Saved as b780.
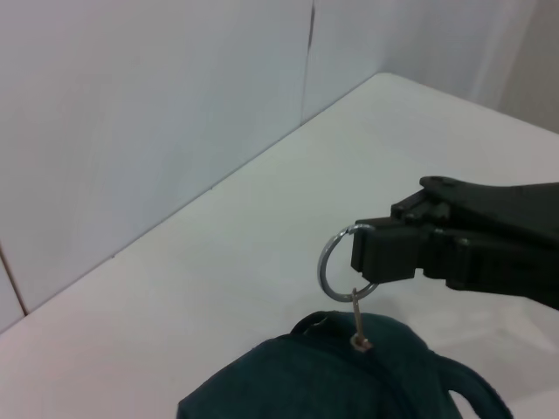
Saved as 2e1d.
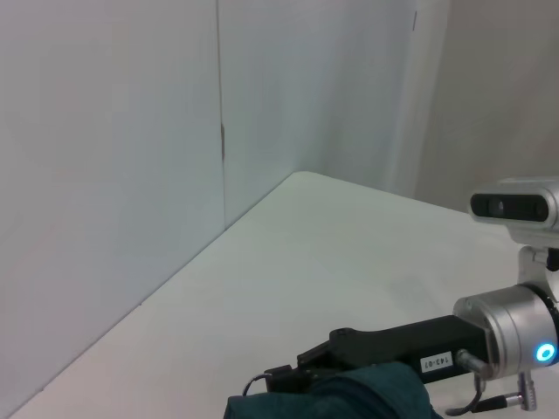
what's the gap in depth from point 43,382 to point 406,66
Around 685 mm.
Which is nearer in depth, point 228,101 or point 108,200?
Point 108,200.
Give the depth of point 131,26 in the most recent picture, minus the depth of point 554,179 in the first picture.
-193 mm.
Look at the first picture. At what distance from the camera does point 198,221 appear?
Around 524 mm.
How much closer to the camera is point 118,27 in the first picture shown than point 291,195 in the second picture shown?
400 mm.
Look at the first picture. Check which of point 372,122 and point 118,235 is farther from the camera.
Point 372,122.
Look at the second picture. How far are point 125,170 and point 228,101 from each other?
Around 164 mm.
